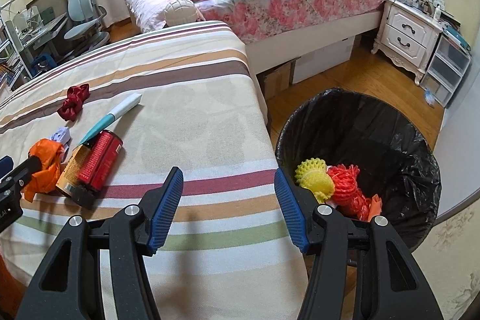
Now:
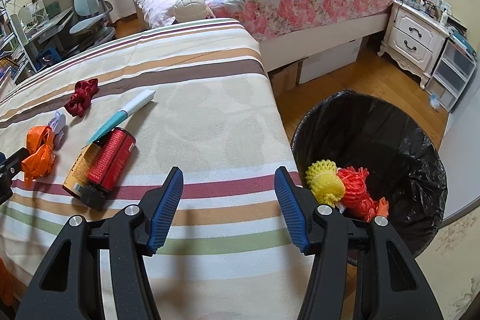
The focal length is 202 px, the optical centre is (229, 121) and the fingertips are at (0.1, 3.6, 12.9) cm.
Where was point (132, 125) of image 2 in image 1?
[120, 128]
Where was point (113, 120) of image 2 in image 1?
[101, 123]
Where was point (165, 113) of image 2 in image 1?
[151, 116]
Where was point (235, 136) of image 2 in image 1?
[216, 135]
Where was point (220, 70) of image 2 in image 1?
[205, 72]
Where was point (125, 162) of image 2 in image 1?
[112, 162]
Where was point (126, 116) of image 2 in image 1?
[113, 119]
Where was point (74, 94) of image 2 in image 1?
[66, 100]
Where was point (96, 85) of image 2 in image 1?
[87, 90]
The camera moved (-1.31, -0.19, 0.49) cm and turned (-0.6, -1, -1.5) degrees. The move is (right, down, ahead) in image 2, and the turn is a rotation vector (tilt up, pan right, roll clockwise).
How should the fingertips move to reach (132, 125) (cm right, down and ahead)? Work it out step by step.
In image 1: (120, 128)
Lens distortion: too large to triangulate
Depth by eye ≈ 18.5 cm
Right of the camera ≈ -9.7 cm
Down from the camera ≈ 0.4 cm
Offset = (right, down, depth) − fingertips = (-9.7, 0.4, 18.5) − (0.1, 3.6, 12.9) = (-9.8, -3.2, 5.6) cm
Between the fingers? no
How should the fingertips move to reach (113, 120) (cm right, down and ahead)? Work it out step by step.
In image 1: (101, 123)
Lens distortion: too large to triangulate
Depth by eye ≈ 15.2 cm
Right of the camera ≈ -10.0 cm
Down from the camera ≈ -0.1 cm
Offset = (right, down, depth) − fingertips = (-10.0, -0.1, 15.2) − (0.1, 3.6, 12.9) = (-10.1, -3.7, 2.3) cm
Between the fingers? no
